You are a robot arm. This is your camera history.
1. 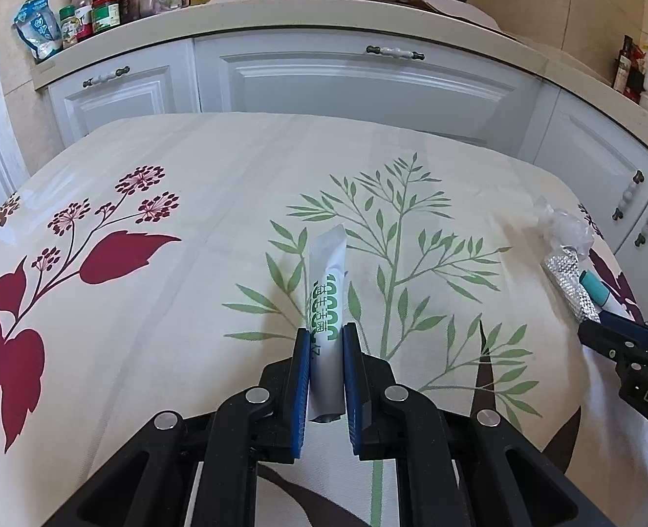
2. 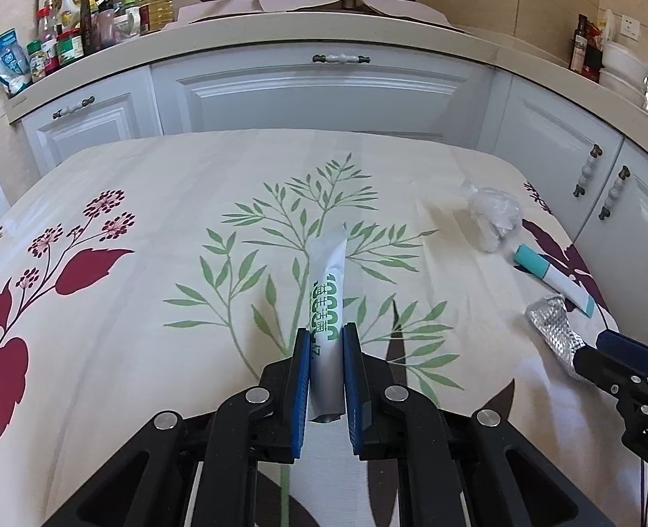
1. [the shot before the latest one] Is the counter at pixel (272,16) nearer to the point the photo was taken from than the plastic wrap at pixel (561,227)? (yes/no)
no
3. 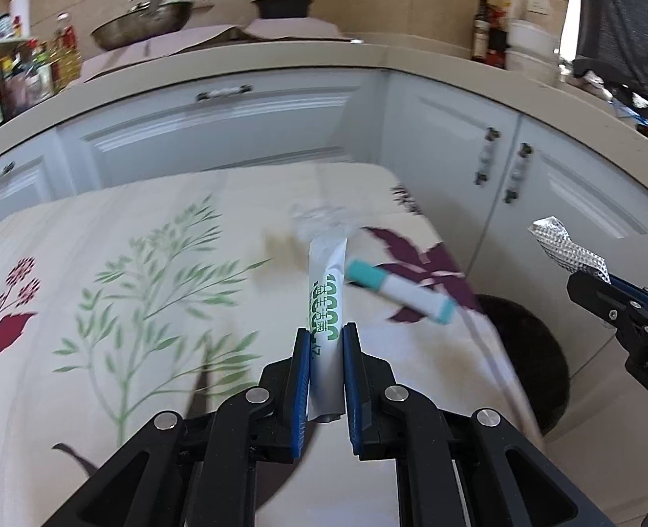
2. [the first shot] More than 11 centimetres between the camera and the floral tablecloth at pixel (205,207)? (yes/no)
yes
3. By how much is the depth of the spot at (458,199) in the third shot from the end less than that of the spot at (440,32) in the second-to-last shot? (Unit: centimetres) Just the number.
22.7
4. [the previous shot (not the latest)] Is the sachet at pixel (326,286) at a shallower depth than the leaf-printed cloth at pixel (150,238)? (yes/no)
yes
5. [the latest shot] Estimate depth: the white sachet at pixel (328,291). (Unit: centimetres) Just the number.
12.4
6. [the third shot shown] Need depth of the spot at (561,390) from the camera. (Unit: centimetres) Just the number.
32.1
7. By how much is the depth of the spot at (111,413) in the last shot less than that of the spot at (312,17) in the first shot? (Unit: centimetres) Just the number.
26.3
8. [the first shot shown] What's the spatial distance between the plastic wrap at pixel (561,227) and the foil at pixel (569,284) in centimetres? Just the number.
4.6
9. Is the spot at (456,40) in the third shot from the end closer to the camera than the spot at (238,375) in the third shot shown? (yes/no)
no
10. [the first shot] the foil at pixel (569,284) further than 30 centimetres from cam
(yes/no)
no
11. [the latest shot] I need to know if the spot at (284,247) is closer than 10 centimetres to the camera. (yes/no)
no
